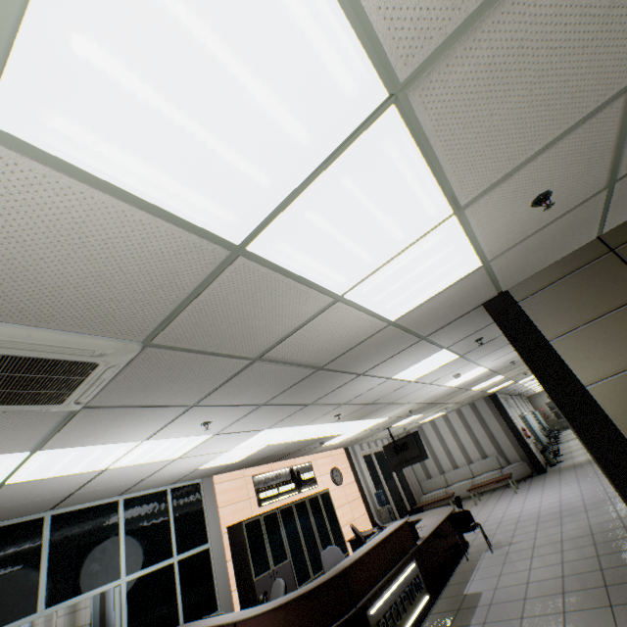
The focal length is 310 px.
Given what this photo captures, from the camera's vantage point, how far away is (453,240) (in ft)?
7.54

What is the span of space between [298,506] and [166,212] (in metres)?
8.53

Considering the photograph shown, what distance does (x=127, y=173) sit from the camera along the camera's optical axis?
1.17 metres

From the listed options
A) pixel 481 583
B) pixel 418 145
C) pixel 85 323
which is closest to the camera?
pixel 418 145

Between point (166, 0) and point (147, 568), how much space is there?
7473 mm

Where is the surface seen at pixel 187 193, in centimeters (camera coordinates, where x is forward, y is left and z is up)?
(131, 53, 50)

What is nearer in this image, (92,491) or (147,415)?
(147,415)

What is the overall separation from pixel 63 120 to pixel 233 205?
0.62m

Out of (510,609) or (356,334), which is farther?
(510,609)

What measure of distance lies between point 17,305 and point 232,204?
1.14 metres

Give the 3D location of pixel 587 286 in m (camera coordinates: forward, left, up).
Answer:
(3.12, -2.73, 0.27)

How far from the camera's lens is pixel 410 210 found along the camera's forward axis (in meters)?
1.86

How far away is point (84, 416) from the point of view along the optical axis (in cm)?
267

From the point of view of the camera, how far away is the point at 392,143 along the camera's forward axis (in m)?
1.44

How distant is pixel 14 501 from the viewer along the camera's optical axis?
155 inches

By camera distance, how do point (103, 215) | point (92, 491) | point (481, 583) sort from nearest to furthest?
point (103, 215) < point (92, 491) < point (481, 583)

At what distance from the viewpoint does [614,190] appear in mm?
2479

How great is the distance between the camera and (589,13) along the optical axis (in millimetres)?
1241

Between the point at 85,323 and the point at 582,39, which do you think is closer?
the point at 582,39

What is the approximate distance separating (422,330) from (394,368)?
1.20 m

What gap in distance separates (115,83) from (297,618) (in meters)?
5.15

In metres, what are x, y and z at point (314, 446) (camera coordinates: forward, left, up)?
(8.86, -0.04, -3.75)

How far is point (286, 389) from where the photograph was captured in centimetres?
390
